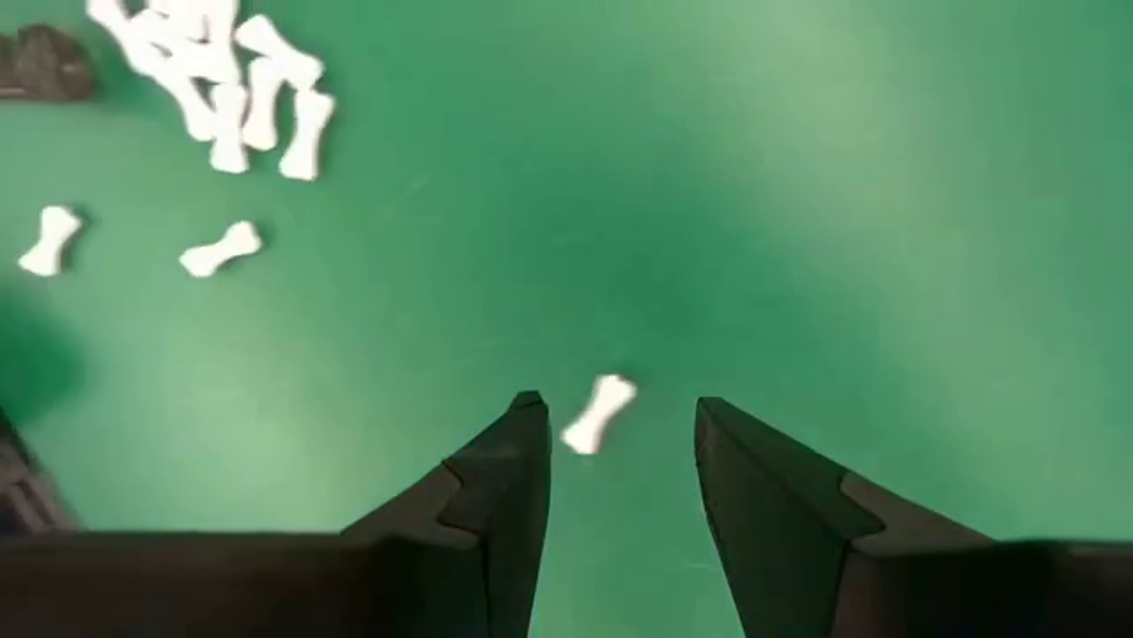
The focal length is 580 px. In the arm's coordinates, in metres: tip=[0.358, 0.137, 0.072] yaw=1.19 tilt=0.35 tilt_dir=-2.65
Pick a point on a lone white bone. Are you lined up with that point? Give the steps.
Lone white bone: at (601, 413)
Going straight down, the gripper lands at: (667, 351)
Gap right in the image ≈ -0.020 m
Gap up in the image ≈ -0.021 m
Image right, in the arm's axes = (cos(yaw), sin(yaw)) = (cos(1.19), sin(1.19)) = (0.372, 0.928)
Image up, in the arm's axes = (-sin(yaw), cos(yaw)) = (-0.928, 0.372)
Move = gap right * image right + gap up * image up = -0.020 * (0.372, 0.928) + (-0.021) * (-0.928, 0.372) = (0.012, -0.026) m
New position = tip + move = (0.358, 0.137) + (0.012, -0.026) = (0.370, 0.111) m
Distance to move = sqrt(0.012^2 + (-0.026)^2) = 0.029 m
Lined up (within 0.02 m)? 0.029 >= 0.02, so no
